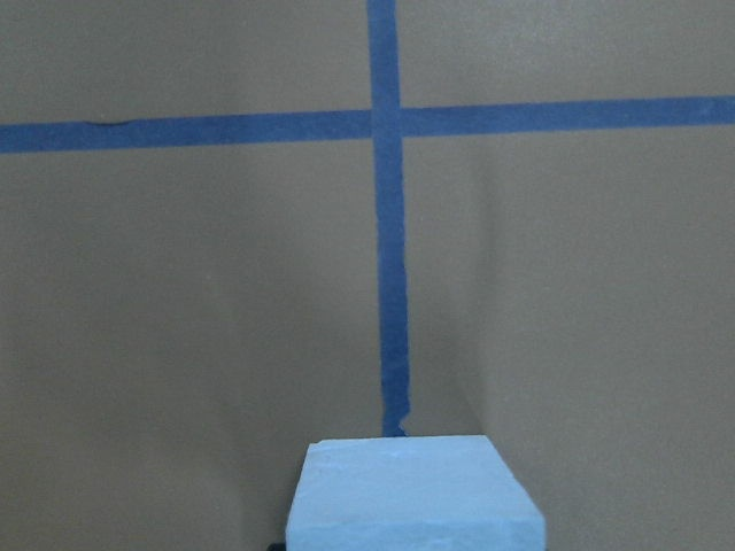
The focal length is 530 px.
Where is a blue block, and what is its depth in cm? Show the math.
Location: (432, 493)
Endpoints: (295, 493), (526, 493)
Apparent size = 526 - 295 = 231 px
Physical size ~ 5.8 cm
Distance = focal length * physical size / apparent size = 530 * 5.8 / 231 = 13.3 cm
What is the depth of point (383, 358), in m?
0.183
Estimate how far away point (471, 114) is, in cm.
18.1
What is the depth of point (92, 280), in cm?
18.2
